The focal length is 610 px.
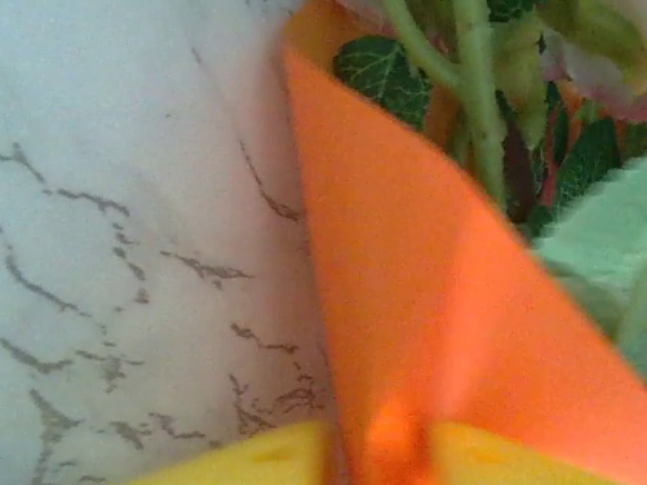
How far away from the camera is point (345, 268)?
0.277ft

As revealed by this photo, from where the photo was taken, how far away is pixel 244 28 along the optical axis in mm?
93

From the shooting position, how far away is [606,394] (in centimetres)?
8.0

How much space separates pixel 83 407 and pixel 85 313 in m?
0.011

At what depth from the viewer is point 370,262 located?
0.271ft

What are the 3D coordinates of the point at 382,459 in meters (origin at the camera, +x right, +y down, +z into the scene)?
(0.008, 0.030, 0.082)

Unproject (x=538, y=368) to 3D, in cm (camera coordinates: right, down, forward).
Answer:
(3.0, 1.8, 8.1)

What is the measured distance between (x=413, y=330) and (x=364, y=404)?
0.013m

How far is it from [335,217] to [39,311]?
0.039 meters

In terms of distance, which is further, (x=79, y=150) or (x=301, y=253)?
(x=301, y=253)

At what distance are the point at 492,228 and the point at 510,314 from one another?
12 millimetres

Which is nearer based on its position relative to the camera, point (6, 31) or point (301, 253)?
point (6, 31)

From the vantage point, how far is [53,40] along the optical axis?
7.1 cm

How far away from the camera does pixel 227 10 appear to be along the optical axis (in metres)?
0.090

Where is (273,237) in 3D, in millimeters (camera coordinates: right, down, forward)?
(-8, -1, 97)

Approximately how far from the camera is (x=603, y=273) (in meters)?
0.087

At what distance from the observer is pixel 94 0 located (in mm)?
75

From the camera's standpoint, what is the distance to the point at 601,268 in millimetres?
87

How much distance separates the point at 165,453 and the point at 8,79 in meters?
0.051

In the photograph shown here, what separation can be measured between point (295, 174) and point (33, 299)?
1.76 inches

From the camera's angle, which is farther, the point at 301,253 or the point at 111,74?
the point at 301,253
